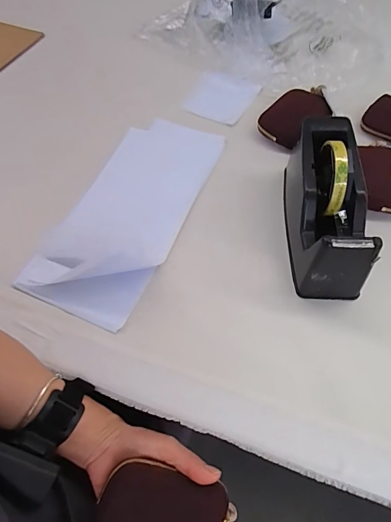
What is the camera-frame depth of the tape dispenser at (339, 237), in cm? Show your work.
Edges: (317, 118), (343, 300)
Actual size across the line of sight ≈ 21.1 cm
Size in pixels = √((343 − 317)² + (300 − 118)²) = 184 px
Focal length ≈ 360 px
Depth = focal length × actual size ÷ size in pixels = 360 × 21.1 ÷ 184 = 41.3 cm
